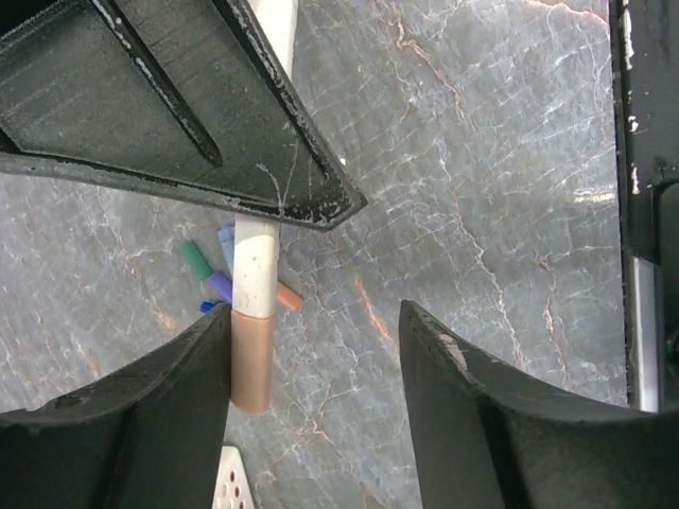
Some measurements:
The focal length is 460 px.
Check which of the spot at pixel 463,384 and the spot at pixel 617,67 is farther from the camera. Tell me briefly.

Probably the spot at pixel 617,67.

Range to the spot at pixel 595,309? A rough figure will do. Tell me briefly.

Roughly 29 cm from the viewpoint.

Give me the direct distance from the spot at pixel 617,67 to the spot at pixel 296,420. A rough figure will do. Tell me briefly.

~32 cm

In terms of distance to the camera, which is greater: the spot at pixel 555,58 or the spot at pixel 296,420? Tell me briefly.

The spot at pixel 296,420, by depth.

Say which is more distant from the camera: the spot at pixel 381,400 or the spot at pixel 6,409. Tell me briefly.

The spot at pixel 6,409.

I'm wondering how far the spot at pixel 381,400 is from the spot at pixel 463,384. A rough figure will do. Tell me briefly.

~27 cm

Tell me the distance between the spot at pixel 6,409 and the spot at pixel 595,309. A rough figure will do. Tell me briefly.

About 55 cm apart.

